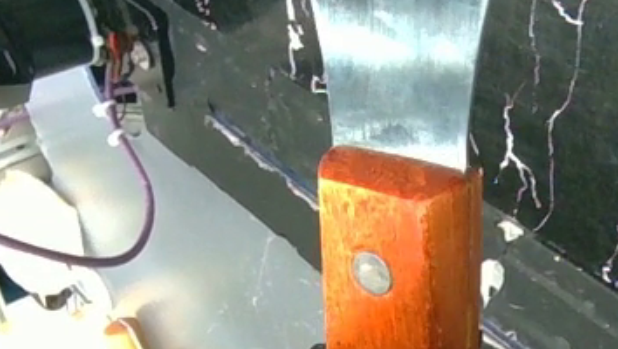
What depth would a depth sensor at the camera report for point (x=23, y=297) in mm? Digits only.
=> 1538
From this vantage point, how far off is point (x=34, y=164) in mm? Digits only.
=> 927
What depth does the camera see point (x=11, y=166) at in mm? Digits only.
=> 933
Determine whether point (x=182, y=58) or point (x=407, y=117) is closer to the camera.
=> point (x=407, y=117)
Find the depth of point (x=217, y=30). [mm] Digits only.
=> 453
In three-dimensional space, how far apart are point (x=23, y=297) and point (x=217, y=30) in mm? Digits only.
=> 1238
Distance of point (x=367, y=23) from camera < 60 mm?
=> No
